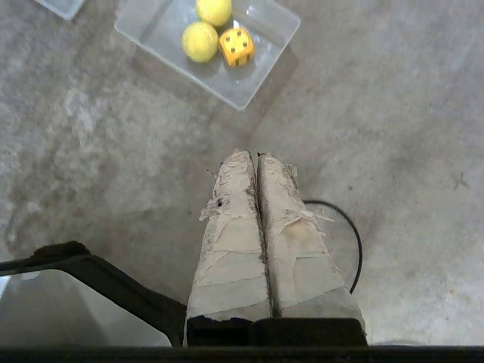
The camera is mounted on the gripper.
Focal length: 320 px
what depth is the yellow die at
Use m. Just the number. 0.556
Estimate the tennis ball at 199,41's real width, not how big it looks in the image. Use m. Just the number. 0.063
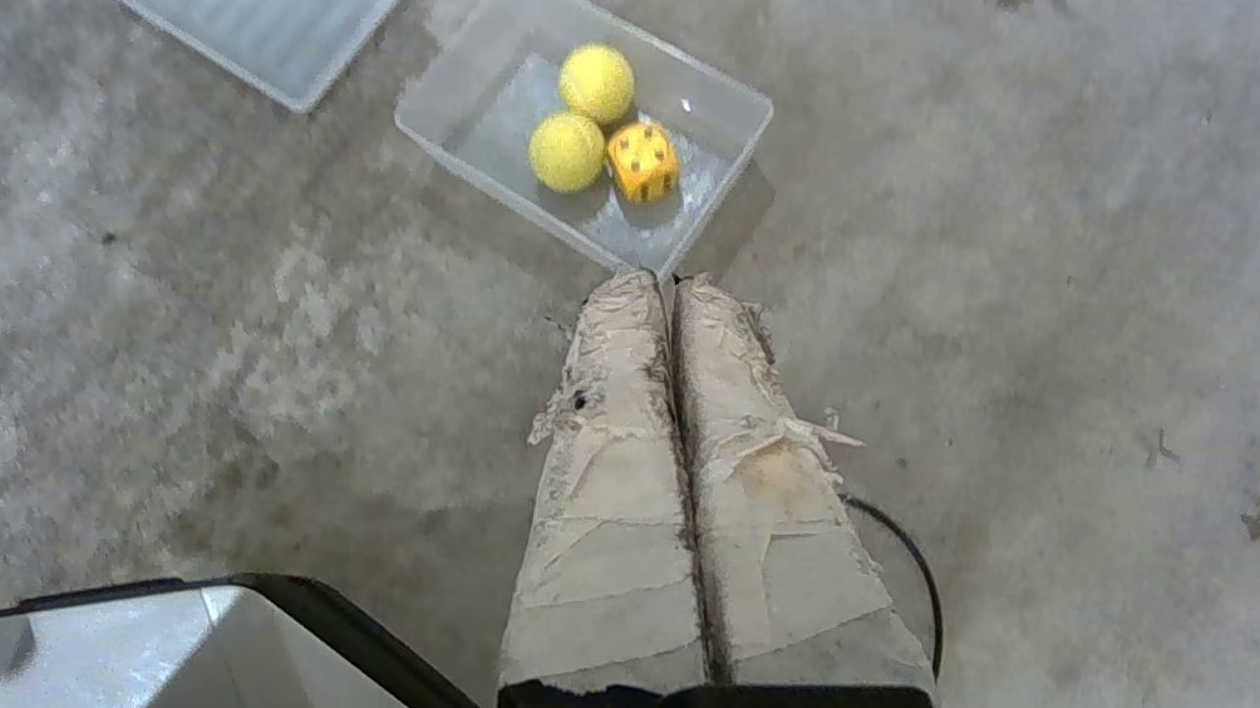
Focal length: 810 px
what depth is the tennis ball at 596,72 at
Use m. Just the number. 0.683
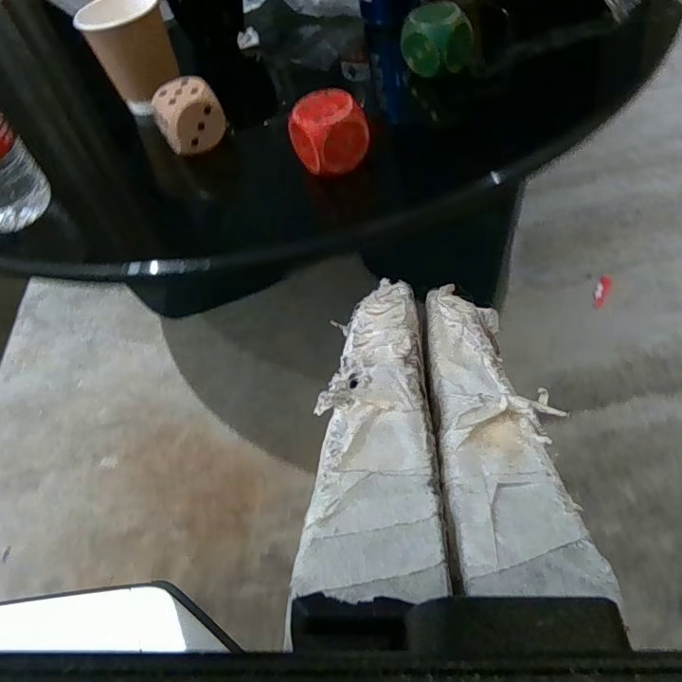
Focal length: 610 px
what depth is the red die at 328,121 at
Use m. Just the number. 0.468
